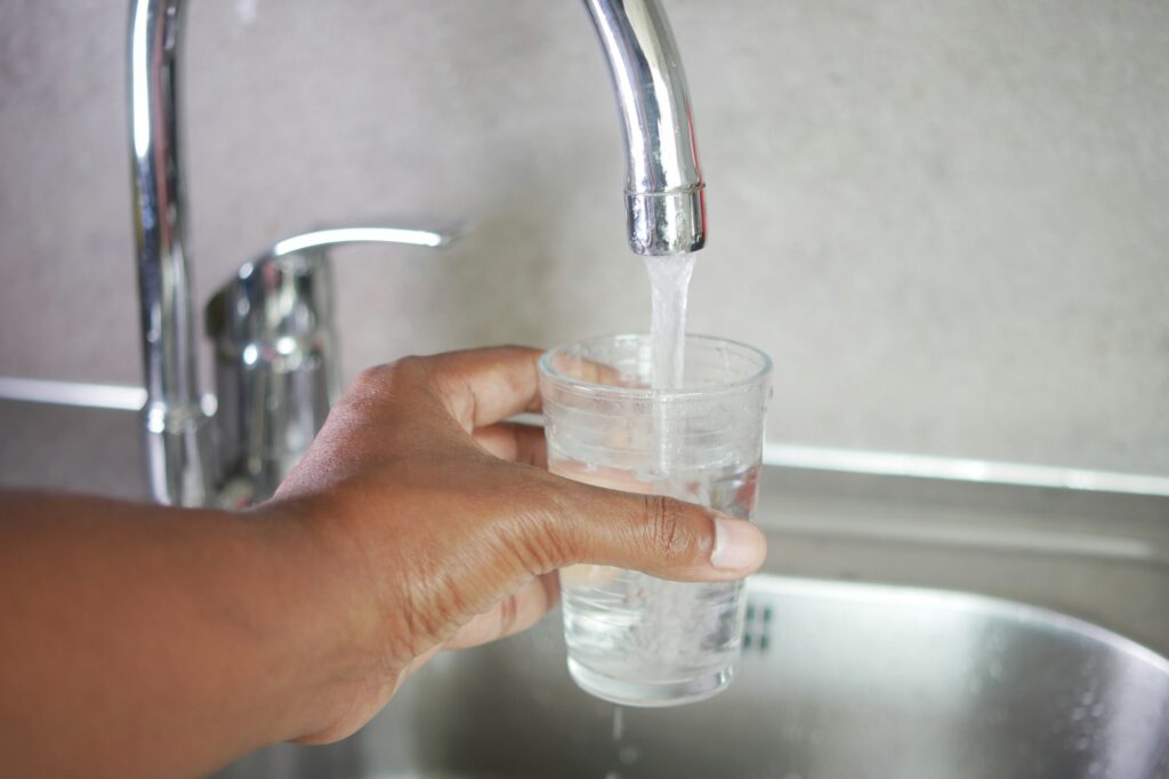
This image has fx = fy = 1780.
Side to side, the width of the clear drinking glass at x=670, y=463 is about 6.2 cm.
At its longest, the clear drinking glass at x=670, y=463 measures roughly 11.0 cm.
